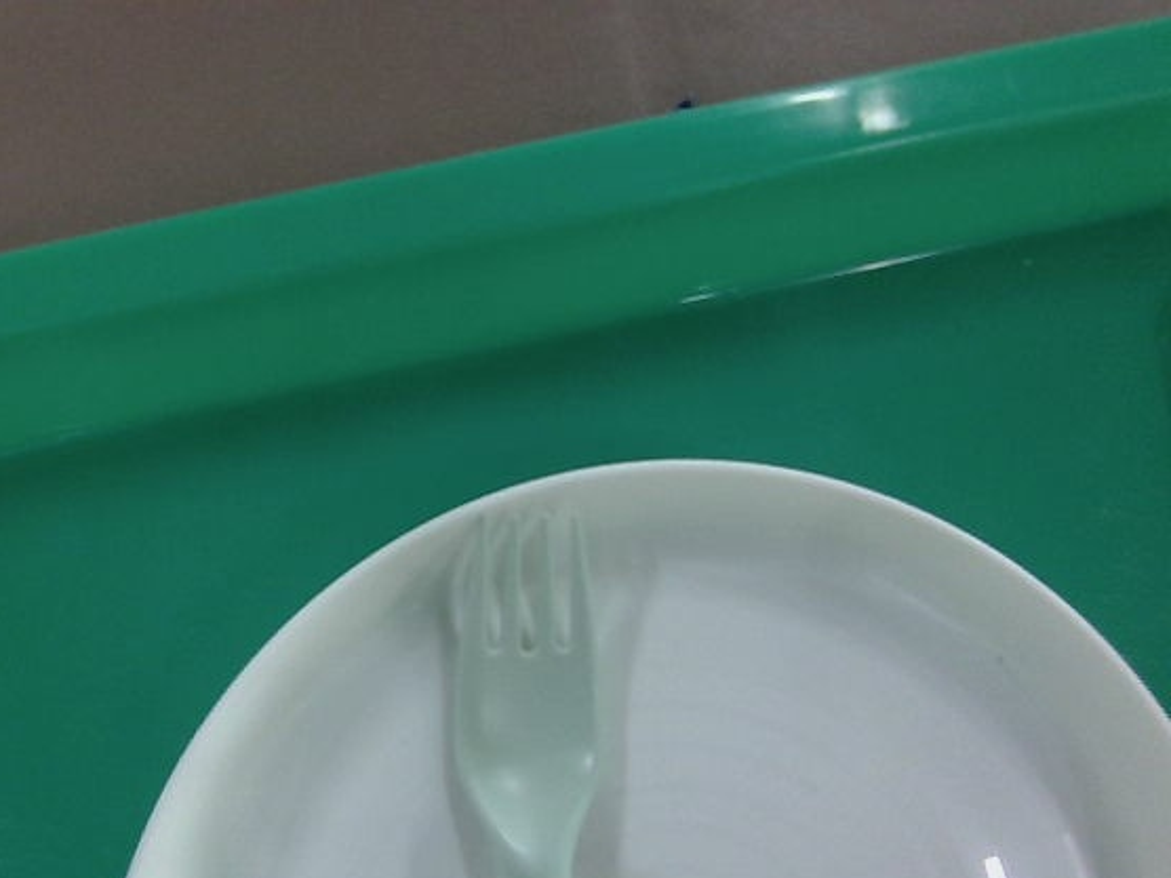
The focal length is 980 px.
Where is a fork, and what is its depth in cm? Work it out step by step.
Position in the image: (523, 737)
Edge pixels: (455, 763), (594, 763)
Apparent size = 594 - 455 = 139 px
Actual size: about 2.3 cm
Distance from the camera = focal length * actual size / apparent size = 980 * 2.3 / 139 = 16.2 cm
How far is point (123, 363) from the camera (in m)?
0.16
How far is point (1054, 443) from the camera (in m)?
0.18
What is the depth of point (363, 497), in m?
0.18
